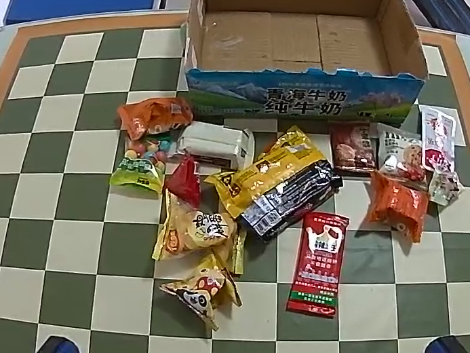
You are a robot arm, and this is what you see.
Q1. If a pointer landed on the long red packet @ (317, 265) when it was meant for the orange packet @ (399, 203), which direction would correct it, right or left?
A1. right

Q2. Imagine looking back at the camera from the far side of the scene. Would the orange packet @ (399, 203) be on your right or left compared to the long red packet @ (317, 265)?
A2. left

